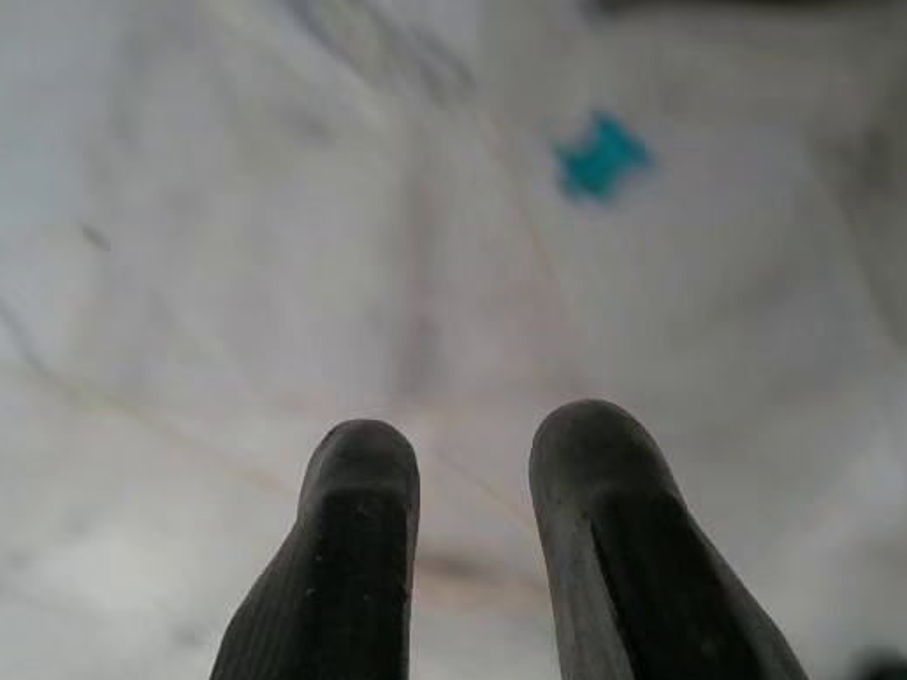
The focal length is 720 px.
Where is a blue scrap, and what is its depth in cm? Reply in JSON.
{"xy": [605, 155], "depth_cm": 74.4}
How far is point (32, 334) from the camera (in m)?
0.76
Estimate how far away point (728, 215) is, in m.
0.76
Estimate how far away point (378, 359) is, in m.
0.71
